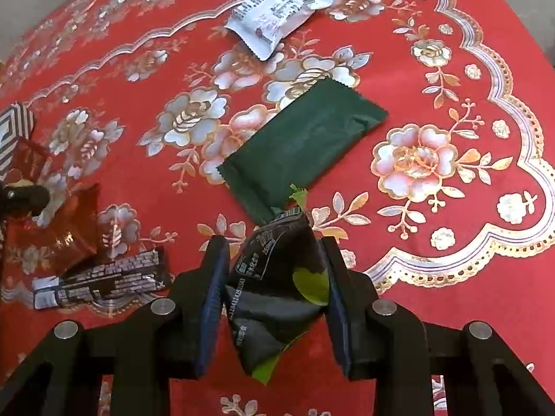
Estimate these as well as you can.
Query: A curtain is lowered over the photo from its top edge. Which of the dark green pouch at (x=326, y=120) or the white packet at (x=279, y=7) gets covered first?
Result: The white packet.
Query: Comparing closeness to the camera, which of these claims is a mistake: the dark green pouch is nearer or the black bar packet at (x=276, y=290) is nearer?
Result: The dark green pouch is nearer.
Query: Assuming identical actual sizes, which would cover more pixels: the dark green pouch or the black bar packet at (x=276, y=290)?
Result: The black bar packet.
